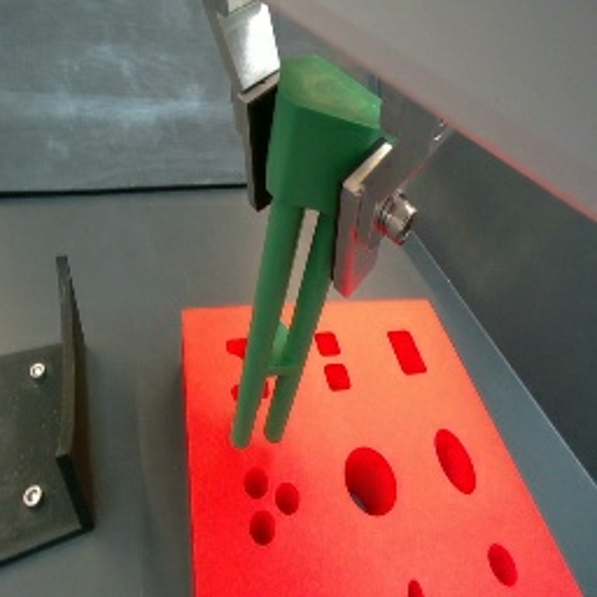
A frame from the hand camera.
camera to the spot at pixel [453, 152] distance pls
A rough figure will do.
approx. 18 in
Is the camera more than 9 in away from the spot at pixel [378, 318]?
yes
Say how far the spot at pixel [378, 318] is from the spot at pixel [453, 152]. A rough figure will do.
approx. 10 in
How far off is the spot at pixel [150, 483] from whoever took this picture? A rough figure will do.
approx. 10 in
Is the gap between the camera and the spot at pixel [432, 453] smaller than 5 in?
no
